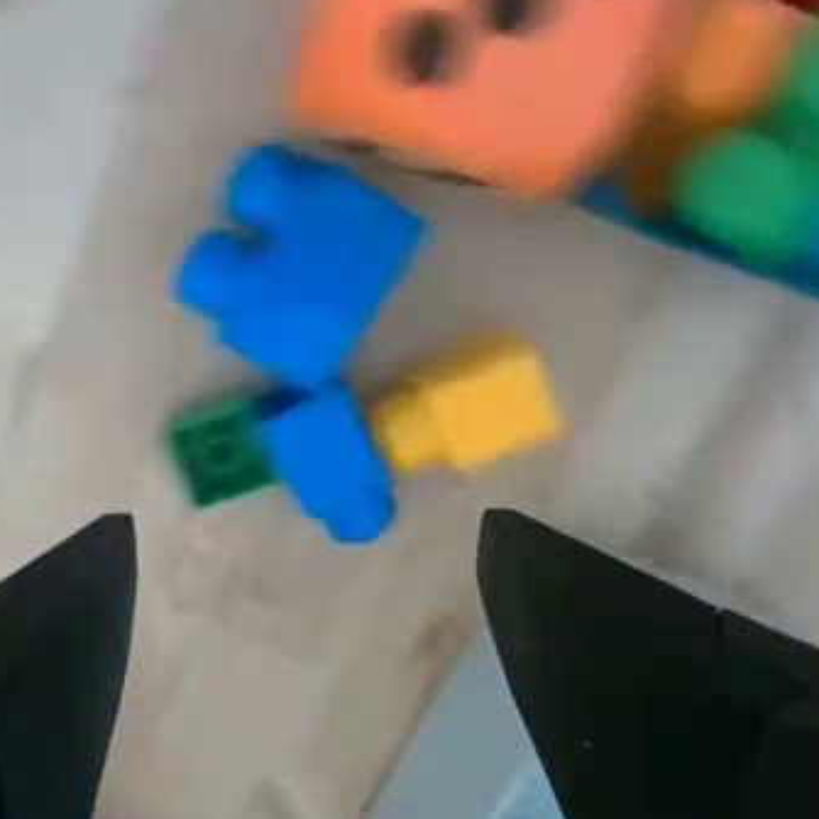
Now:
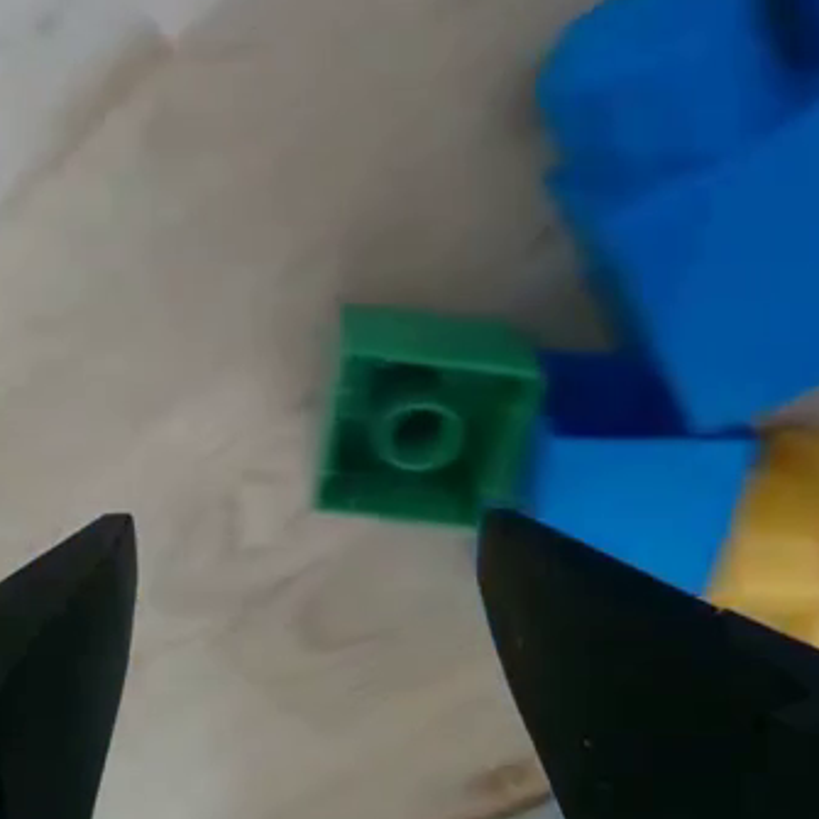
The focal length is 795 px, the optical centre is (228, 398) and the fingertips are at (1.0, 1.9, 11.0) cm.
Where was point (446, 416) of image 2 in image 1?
[230, 442]
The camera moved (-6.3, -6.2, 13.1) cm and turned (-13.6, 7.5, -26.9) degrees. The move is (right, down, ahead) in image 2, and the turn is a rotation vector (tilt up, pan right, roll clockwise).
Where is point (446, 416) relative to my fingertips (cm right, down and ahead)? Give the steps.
Same point in image 1: (230, 442)
Lens distortion: small
With the camera's turn undone = (230, 442) rotated by (13.6, -7.5, 26.9) degrees = (152, 229)
Shift in x = 152 - 446 = -294 px
Pixels from centre = 152 - 228 = -76 px
Depth = (focal length × move right - pixels from centre × move ahead) / shift = (795 × (-6.3) - (-76) × 13.1) / (-294) = (-5008.5 - (-995.6)) / (-294) = -4012.9 / (-294) = 13.6 cm
Right of the camera = (x - centre x) × depth / focal length = (446 - 228) × 13.6 / 795 = 3.7 cm
Down from the camera = (y - centre y) × depth / focal length = (416 - 398) × 13.6 / 795 = 0.3 cm
Offset = (right, down, depth) - fingertips = (3.7, 0.3, 13.6) - (1.0, 1.9, 11.0) = (2.7, -1.6, 2.6) cm
If I closed now, would that point be between the fingertips? no
